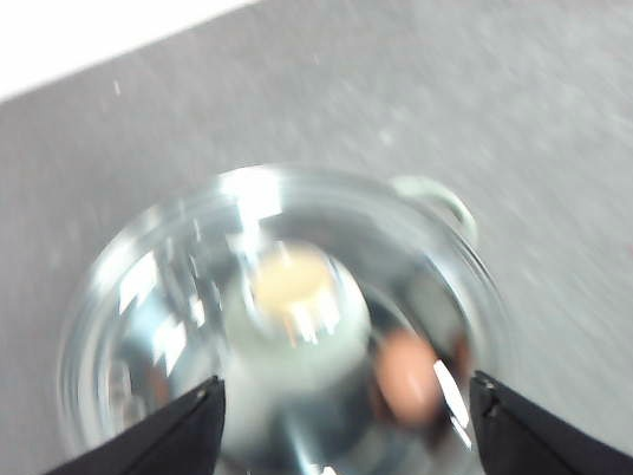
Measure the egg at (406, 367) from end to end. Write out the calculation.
True size ≈ 6.3 cm
Endpoints: (402, 329), (414, 425)
Apparent size = sqrt((414 - 402)^2 + (425 - 329)^2) = 97 px
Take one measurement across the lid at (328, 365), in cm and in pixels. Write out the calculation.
True size ≈ 23.8 cm
Endpoints: (60, 365), (504, 365)
Apparent size = 504 - 60 = 444 px
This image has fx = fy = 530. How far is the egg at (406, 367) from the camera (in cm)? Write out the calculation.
Depth = focal length * true size / apparent size = 530 * 6.3 / 97 = 34.4 cm
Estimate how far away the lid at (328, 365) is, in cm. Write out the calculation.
Depth = focal length * true size / apparent size = 530 * 23.8 / 444 = 28.4 cm
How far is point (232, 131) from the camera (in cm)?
55.3
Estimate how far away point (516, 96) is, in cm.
59.5
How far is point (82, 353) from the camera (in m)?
0.281
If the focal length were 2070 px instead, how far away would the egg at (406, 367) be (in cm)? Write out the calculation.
Depth = focal length * true size / apparent size = 2070 * 6.3 / 97 = 134.4 cm
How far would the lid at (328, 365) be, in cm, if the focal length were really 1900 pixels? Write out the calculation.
Depth = focal length * true size / apparent size = 1900 * 23.8 / 444 = 101.8 cm
